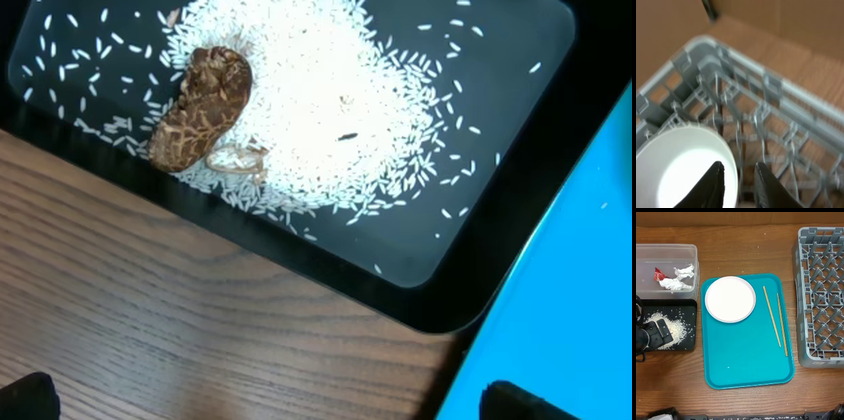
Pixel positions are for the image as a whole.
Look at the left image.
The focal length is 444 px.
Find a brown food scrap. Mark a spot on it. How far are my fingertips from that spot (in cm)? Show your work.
Where the fingertips would meet: at (266, 398), depth ≈ 9.5 cm
Brown food scrap: at (198, 107), depth ≈ 20.0 cm
Ahead = object depth − fingertip depth = 20.0 − 9.5 = 10.5 cm
Right of the fingertips ≈ -3.2 cm
Down from the fingertips ≈ -9.5 cm
Distance = √(ahead² + right² + down²) = √(10.5² + (-3.2)² + (-9.5)²) = 14.5 cm
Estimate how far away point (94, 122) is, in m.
0.223
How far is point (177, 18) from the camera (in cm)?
21.3
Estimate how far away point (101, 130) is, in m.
0.224
